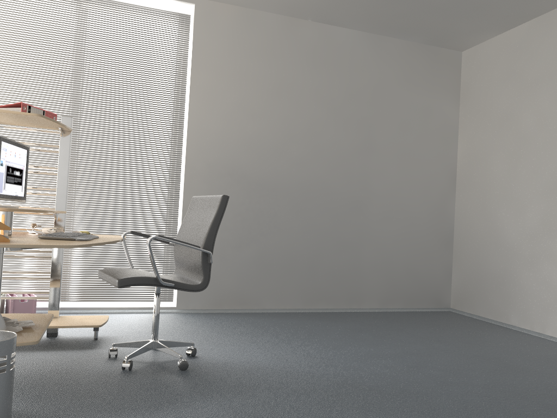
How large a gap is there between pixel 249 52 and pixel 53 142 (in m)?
2.02

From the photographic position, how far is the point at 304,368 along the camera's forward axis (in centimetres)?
300

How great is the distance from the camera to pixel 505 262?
4.80 meters

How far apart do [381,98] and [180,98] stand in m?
2.16

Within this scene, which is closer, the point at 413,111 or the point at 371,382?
the point at 371,382

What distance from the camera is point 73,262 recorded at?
169 inches

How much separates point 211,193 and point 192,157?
384mm

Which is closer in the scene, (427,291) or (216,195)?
(216,195)

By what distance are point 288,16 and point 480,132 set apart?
2400mm

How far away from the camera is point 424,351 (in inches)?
140

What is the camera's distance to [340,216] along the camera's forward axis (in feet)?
16.7

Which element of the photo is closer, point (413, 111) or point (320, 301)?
point (320, 301)

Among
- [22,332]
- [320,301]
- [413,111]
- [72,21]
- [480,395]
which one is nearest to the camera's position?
[22,332]

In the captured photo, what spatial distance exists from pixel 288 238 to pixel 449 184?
6.72ft

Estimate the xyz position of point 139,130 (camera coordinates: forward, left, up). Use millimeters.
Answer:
(4485, 1292, 726)

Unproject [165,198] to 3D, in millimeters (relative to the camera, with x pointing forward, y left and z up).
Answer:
(4559, 1072, 100)

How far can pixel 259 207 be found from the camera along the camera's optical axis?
188 inches

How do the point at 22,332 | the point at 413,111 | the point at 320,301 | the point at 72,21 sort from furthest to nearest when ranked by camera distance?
the point at 413,111
the point at 320,301
the point at 72,21
the point at 22,332

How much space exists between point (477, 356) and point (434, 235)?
6.94ft

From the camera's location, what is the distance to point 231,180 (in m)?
4.70

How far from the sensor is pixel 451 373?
3.06 meters

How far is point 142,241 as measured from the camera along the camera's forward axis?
14.7 ft

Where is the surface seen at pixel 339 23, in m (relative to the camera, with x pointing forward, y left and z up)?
(5.00, -0.63, 1.92)
